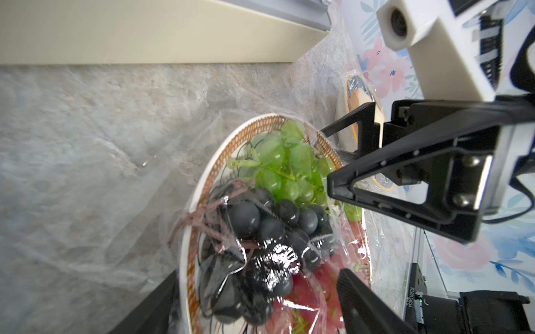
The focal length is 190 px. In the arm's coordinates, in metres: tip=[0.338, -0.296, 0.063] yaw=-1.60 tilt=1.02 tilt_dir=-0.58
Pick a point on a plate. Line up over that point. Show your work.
Plate: at (203, 184)
Going straight down, the gripper lands at: (262, 275)
Offset right in the image ~ -0.033 m
Offset up in the image ~ 0.041 m
Image right, in the arm's axes = (cos(yaw), sin(yaw)) = (cos(-1.60), sin(-1.60)) = (-0.029, -1.000)
Image up, in the arm's axes = (-sin(yaw), cos(yaw)) = (1.000, -0.029)
Move = offset right * image right + offset up * image up = -0.033 * (-0.029, -1.000) + 0.041 * (1.000, -0.029) = (0.042, 0.032) m
Goal = tip + move = (0.338, -0.296) + (0.042, 0.032) = (0.380, -0.264) m
Distance to move = sqrt(0.042**2 + 0.032**2) = 0.053 m
Already lined up (within 0.02 m)? 0.053 >= 0.02, so no
